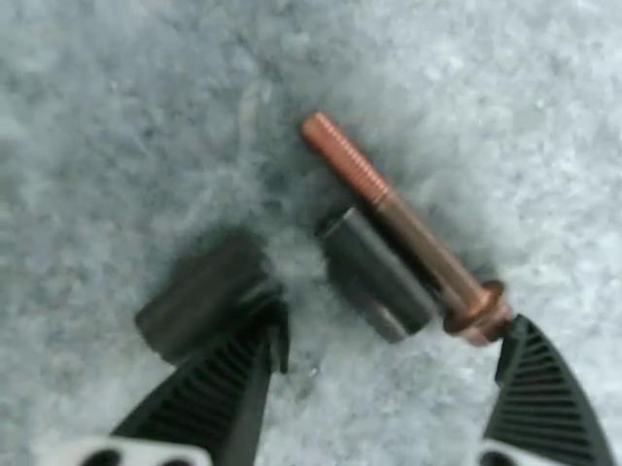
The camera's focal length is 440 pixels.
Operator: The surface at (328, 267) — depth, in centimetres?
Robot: approximately 11.3 centimetres
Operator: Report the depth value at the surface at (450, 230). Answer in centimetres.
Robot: approximately 12.0 centimetres
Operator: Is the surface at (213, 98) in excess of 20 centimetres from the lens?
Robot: no
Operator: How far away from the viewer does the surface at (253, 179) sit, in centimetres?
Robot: approximately 11.2 centimetres
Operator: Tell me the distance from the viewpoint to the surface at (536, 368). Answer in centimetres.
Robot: approximately 9.3 centimetres
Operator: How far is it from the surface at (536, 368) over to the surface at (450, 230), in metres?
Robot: approximately 0.041 metres
